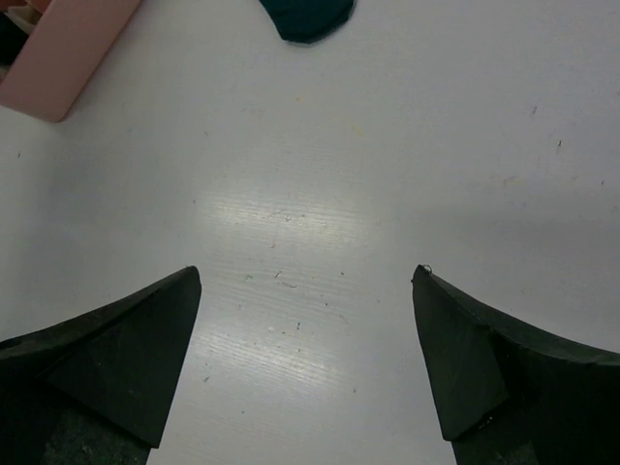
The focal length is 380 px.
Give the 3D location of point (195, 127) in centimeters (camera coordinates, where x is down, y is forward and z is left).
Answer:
(-11.3, 41.6, 13.4)

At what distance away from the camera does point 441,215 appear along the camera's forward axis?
33.0 cm

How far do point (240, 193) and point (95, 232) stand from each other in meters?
0.19

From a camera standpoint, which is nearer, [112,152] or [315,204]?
[315,204]

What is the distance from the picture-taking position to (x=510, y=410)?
7.2 centimetres

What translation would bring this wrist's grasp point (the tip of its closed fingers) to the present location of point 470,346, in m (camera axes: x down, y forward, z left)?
(0.010, -0.058, -0.042)

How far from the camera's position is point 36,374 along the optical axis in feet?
0.21

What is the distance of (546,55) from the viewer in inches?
12.72

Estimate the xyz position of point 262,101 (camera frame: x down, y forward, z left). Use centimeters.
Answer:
(-13.5, 39.6, 5.8)

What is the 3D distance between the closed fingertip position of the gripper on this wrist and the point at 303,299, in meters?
0.21

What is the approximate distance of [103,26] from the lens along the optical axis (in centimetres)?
43.6

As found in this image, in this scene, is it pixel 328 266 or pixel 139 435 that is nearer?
pixel 139 435

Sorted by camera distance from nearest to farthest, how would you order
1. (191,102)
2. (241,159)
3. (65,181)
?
(241,159) → (191,102) → (65,181)

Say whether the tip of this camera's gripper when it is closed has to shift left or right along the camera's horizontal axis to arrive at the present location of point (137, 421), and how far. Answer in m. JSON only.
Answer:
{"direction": "left", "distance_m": 0.043}

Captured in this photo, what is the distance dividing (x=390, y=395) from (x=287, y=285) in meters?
0.13

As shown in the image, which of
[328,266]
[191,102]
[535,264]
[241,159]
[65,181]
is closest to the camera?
[535,264]

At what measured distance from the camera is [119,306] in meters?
0.10

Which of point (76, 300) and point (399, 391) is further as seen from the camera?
point (76, 300)

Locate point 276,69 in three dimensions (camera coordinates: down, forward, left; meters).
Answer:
(-0.169, 0.397, 0.043)

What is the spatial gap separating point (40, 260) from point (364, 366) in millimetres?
403

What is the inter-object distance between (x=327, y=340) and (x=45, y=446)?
286mm

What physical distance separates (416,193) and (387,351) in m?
0.14

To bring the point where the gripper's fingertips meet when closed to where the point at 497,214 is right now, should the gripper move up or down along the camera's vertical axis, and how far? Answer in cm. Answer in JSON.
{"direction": "up", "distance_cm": 3.2}

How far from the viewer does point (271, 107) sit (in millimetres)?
392

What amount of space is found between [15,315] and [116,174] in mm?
213

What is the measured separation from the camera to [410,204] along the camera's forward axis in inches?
13.34

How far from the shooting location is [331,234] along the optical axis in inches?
14.00
